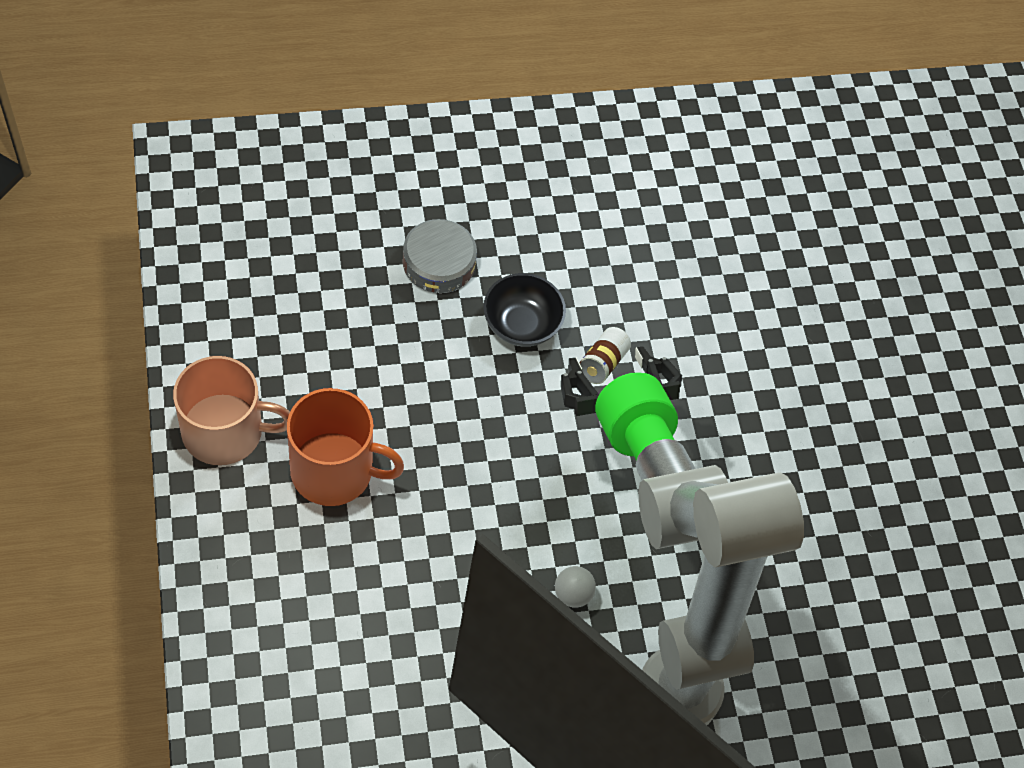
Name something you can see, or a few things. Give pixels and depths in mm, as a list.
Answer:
- mug [334, 439]: 1709 mm
- battery [605, 355]: 1619 mm

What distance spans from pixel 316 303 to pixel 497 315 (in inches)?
8.18

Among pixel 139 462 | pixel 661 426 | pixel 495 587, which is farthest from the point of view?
pixel 139 462

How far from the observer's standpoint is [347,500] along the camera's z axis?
1.67 m

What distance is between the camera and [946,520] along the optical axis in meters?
1.73

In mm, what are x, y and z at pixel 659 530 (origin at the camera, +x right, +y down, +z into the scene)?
(135, 134, 1433)

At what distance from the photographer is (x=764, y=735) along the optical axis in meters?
1.60

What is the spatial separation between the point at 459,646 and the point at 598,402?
1.053ft

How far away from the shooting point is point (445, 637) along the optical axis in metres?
1.62

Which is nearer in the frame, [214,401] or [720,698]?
[720,698]

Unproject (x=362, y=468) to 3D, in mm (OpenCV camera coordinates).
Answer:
(-156, 88, 1632)

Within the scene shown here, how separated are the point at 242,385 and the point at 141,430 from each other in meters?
0.88

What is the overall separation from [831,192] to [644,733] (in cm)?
95.0

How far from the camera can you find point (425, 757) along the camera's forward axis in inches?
61.21

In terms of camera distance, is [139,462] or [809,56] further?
[809,56]

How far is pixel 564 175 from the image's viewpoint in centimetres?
191.2

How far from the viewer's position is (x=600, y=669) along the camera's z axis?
1160 millimetres

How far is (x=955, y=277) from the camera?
189.2cm
